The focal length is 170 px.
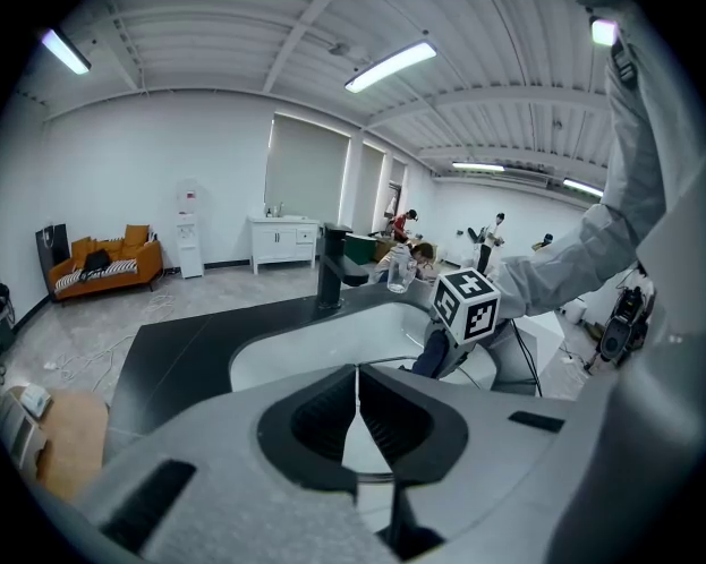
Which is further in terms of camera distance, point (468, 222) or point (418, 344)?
point (468, 222)

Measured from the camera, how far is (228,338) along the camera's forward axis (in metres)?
0.233

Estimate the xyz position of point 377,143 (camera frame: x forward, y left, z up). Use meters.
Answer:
(3.025, -0.523, 2.957)

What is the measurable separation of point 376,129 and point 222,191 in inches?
114.22

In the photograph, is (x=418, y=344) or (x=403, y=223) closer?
(x=418, y=344)

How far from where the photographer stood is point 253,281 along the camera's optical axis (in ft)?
6.672

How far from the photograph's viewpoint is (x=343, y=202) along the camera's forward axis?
126.73 inches

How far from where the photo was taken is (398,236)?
361.2 centimetres

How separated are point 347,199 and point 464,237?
10.883 feet

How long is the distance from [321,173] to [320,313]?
10.523ft

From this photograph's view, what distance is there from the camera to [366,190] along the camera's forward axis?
11.410 ft

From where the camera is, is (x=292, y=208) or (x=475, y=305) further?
(x=292, y=208)

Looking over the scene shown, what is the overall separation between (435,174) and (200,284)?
5.955 meters

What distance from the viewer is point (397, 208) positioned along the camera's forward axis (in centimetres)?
428.3

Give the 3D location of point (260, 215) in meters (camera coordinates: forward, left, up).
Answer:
(2.382, 1.449, 1.037)

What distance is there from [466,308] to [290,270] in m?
2.619

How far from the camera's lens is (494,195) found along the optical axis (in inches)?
127.77

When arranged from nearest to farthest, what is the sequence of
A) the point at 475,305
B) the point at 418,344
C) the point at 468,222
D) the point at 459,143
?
the point at 475,305, the point at 418,344, the point at 459,143, the point at 468,222

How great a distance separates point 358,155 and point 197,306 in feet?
11.739

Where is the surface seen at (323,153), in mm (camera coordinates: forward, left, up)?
(2626, 532, 2315)

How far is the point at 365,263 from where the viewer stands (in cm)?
345.7

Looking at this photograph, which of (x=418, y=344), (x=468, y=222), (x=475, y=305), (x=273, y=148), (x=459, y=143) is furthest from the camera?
(x=468, y=222)

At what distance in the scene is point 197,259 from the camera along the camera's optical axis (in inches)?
70.73
